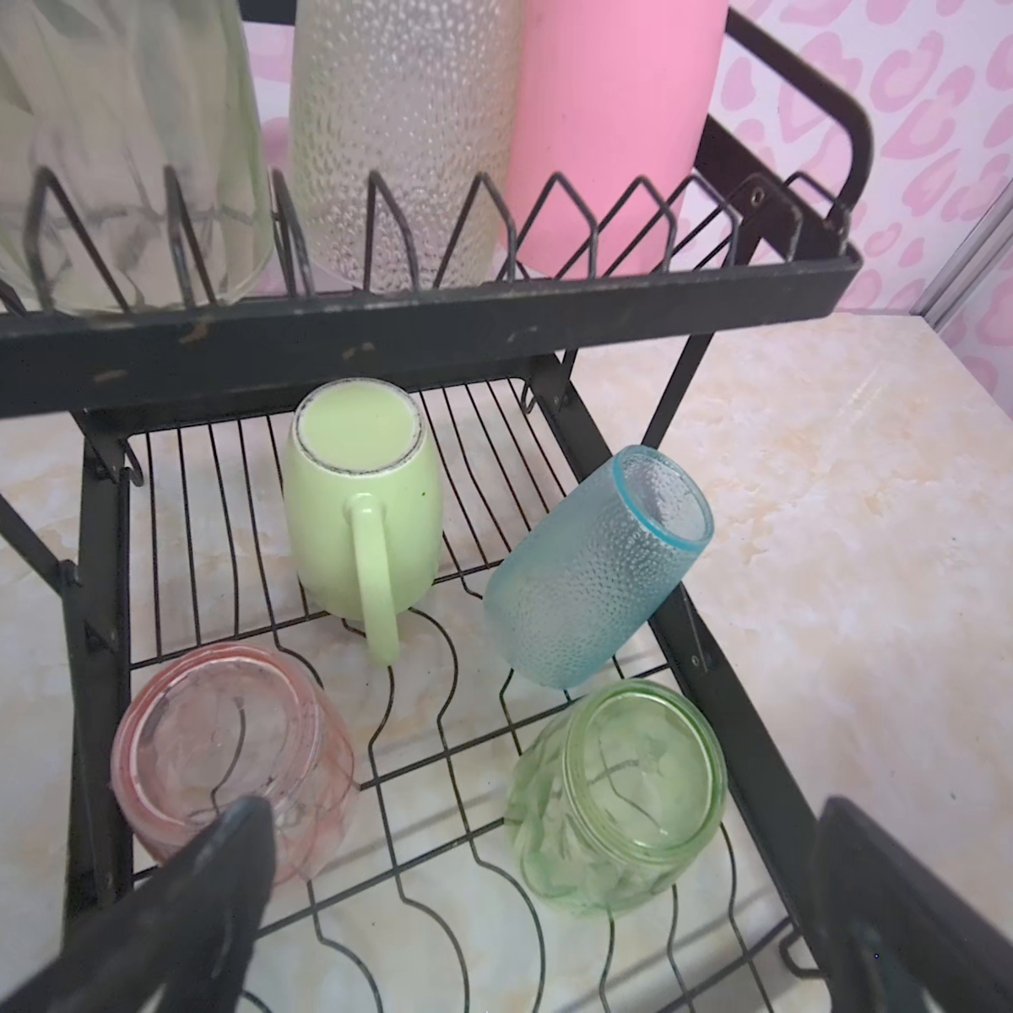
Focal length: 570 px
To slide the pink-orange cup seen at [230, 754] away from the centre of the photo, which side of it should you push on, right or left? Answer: right
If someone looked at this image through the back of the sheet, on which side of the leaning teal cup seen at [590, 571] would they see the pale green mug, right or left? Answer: right
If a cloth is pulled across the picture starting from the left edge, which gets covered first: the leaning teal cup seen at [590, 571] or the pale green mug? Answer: the pale green mug
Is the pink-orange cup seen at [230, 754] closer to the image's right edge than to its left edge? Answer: no
